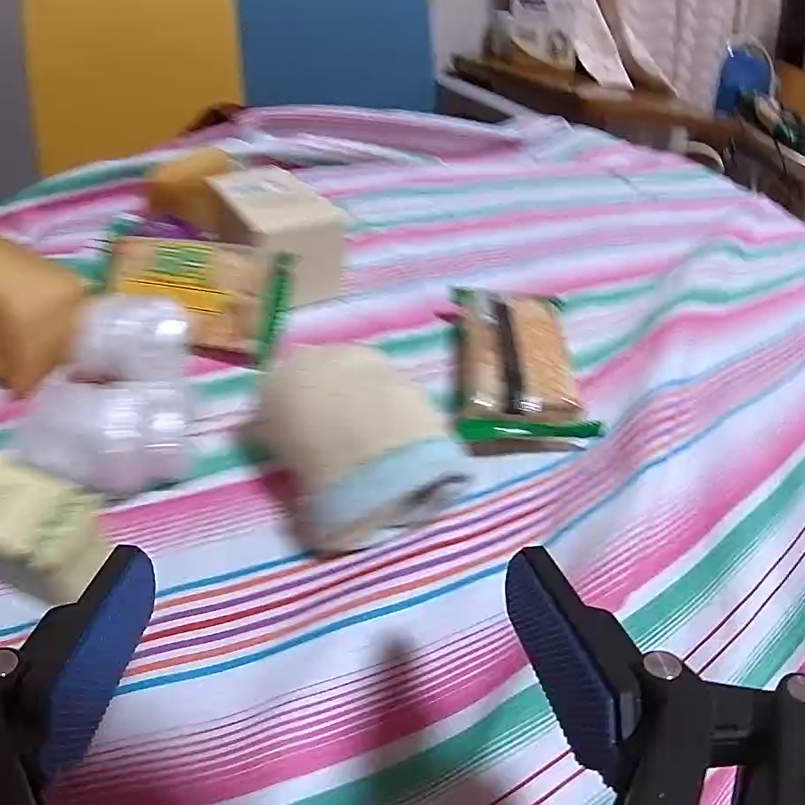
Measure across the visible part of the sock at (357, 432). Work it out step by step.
True size ≈ 5.4 cm
Edge pixels: (285, 474), (428, 392)
Apparent size = √((428 − 285)² + (474 − 392)²) = 165 px
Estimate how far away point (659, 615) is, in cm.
14.6
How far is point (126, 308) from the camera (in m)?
0.225
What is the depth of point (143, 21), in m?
0.729
